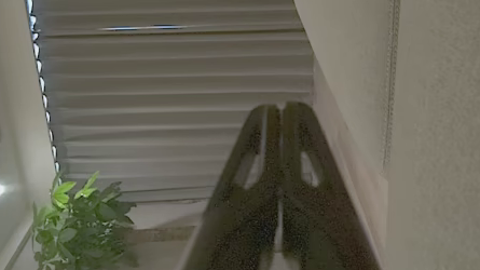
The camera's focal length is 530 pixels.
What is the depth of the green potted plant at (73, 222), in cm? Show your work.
Real span ~ 63.4 cm
Edge pixels: (52, 195), (109, 269)
Span in pixels = sqrt((109 - 52)**2 + (269 - 195)**2) = 93 px
Depth = focal length * real span / span in pixels = 530 * 63.4 / 93 = 361.3 cm
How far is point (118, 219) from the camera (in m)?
3.558
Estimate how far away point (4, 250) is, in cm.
395.3
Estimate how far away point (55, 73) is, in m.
4.037
